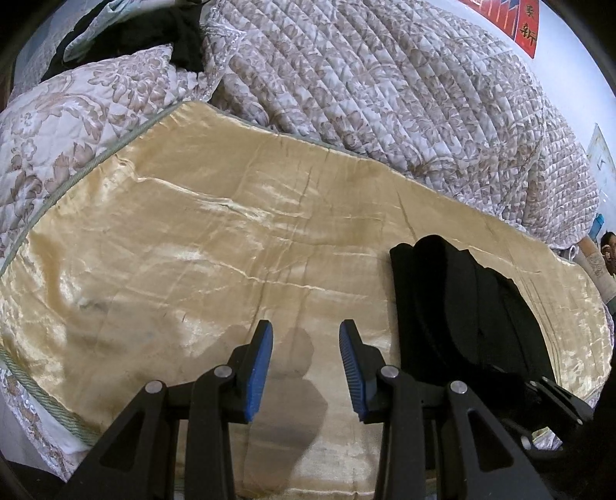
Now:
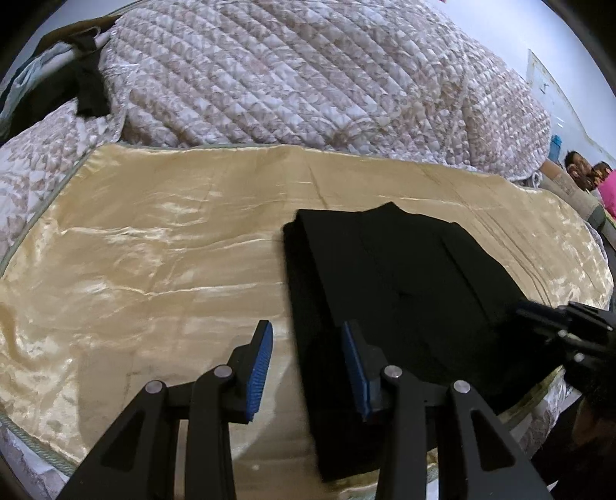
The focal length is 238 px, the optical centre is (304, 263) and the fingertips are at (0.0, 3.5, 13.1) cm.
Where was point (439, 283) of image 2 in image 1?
[498, 331]
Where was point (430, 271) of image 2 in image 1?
[493, 320]
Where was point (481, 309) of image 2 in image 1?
[523, 361]
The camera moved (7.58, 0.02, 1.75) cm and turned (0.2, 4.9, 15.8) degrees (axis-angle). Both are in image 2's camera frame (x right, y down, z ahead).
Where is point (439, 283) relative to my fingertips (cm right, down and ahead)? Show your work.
Same point in image 1: (498, 331)
Lens distortion: too large to triangulate
Depth by eye ≈ 15.5 cm
Right of the camera ≈ 10.0 cm
Down from the camera ≈ 1.5 cm
Offset = (right, down, depth) − fingertips = (10.0, 1.5, 15.5) − (0.0, 3.5, 13.1) = (10.0, -2.0, 2.4) cm
Is that point where the fingertips would close? no
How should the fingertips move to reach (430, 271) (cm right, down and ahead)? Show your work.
Same point in image 1: (493, 320)
Lens distortion: too large to triangulate
Depth by eye ≈ 16.3 cm
Right of the camera ≈ 9.6 cm
Down from the camera ≈ 0.6 cm
Offset = (right, down, depth) − fingertips = (9.6, 0.6, 16.3) − (0.0, 3.5, 13.1) = (9.6, -2.9, 3.2) cm
Is that point where the fingertips would close? no
